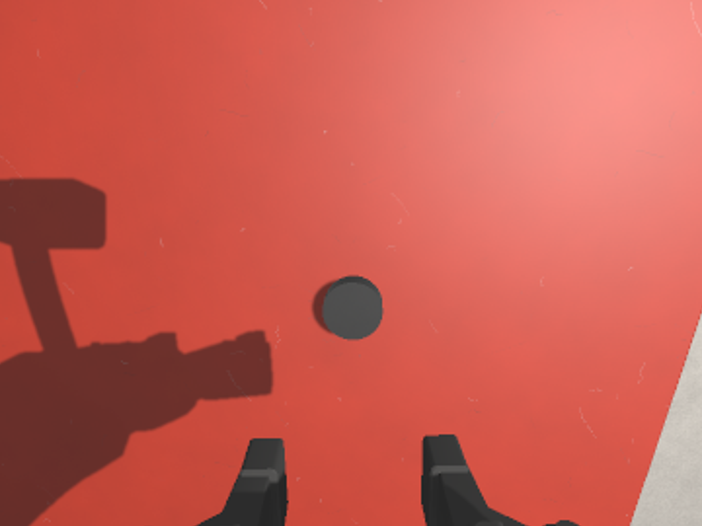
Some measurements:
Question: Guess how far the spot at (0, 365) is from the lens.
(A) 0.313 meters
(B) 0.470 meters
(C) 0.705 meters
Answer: (A) 0.313 meters

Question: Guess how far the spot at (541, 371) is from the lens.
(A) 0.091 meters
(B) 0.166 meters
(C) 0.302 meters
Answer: (C) 0.302 meters

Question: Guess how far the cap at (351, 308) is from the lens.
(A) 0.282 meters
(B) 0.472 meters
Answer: (A) 0.282 meters

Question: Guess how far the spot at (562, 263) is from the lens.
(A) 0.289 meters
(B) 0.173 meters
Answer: (A) 0.289 meters

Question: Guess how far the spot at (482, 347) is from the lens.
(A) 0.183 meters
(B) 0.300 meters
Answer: (B) 0.300 meters

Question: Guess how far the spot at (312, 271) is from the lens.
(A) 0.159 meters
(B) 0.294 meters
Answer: (B) 0.294 meters

